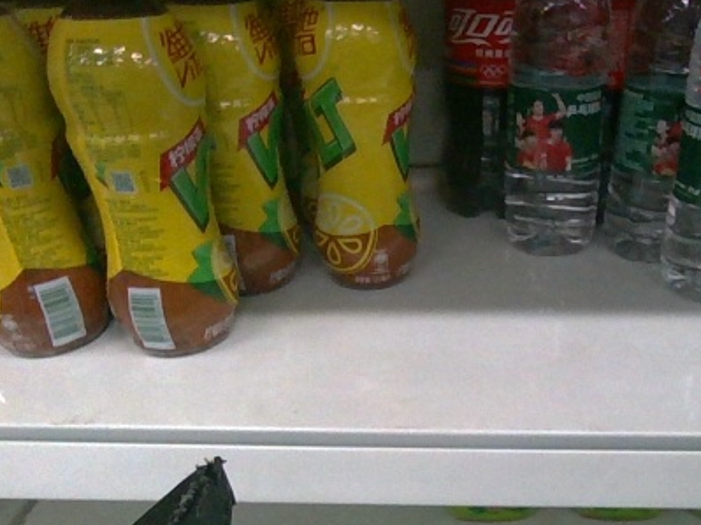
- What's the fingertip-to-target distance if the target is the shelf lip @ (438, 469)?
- Roughly 0.234m
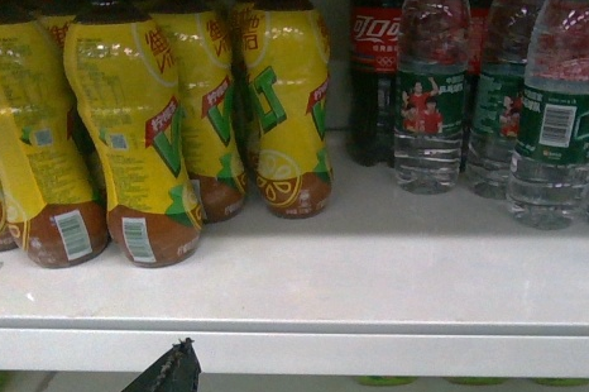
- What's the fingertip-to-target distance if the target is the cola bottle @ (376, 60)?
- Roughly 0.441m
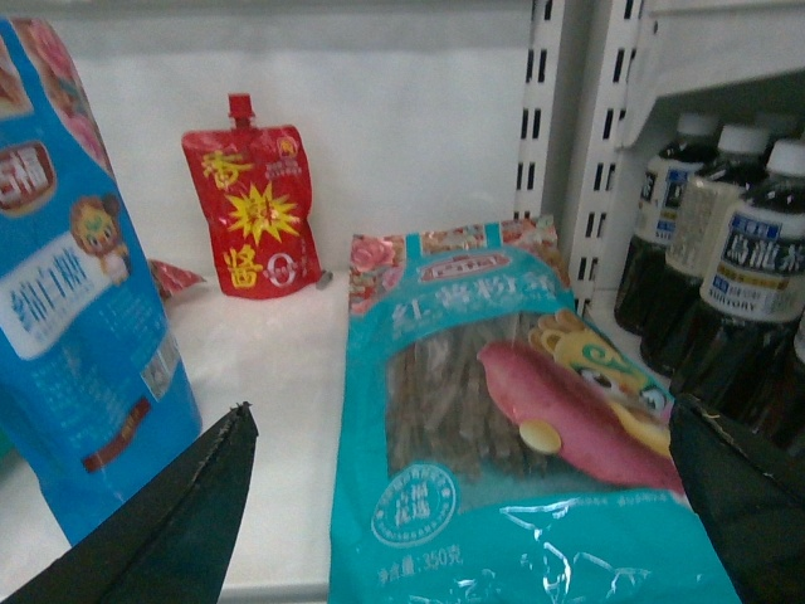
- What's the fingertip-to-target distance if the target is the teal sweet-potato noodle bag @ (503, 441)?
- Roughly 0.162m
